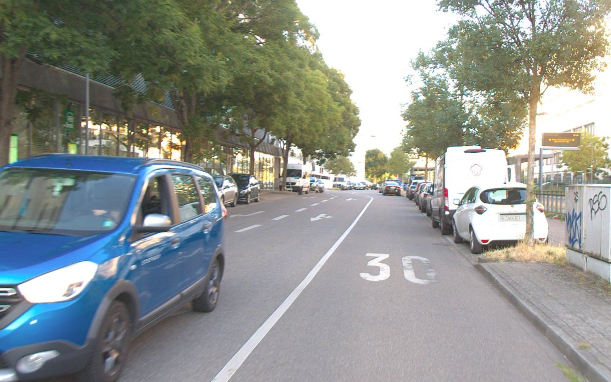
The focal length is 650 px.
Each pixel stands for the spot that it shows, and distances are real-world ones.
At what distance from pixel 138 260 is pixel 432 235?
53.3 feet

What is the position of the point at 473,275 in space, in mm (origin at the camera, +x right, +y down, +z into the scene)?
(3080, 1467, 11842)

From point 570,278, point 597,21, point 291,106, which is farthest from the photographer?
point 291,106

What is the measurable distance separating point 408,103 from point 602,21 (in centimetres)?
1381

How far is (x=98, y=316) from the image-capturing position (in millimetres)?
4494

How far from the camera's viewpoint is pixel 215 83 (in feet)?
53.2

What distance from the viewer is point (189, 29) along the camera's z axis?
43.6 ft

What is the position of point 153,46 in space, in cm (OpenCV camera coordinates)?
(-319, -289, 1380)

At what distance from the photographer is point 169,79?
1569cm

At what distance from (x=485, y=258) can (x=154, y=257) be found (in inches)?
360

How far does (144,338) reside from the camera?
5.43m

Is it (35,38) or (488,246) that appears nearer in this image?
(35,38)

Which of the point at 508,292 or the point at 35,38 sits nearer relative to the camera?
the point at 508,292

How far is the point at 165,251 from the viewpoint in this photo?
5773 millimetres

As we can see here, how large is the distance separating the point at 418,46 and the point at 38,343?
77.0ft

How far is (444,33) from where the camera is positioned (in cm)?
1383

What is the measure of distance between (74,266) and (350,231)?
1709 centimetres

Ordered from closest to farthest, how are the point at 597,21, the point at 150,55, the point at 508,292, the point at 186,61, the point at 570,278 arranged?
the point at 508,292 < the point at 570,278 < the point at 597,21 < the point at 186,61 < the point at 150,55

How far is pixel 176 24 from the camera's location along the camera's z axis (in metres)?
12.2

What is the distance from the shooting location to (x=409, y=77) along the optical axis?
26.1m

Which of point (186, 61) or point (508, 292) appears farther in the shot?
point (186, 61)

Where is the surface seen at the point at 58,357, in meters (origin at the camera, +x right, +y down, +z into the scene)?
(-1.57, 1.01, 4.24)

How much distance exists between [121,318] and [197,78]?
9984 millimetres
